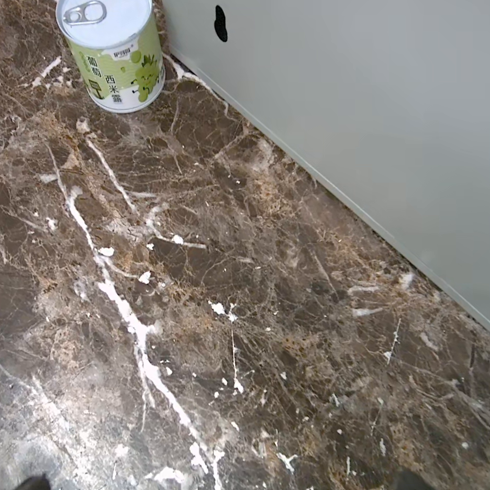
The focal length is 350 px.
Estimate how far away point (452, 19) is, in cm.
14.9
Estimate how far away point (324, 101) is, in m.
0.23
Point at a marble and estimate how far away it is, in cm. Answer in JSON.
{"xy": [143, 323], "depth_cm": 27.1}
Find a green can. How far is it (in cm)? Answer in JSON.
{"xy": [104, 11], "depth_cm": 27.3}
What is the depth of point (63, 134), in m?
0.32
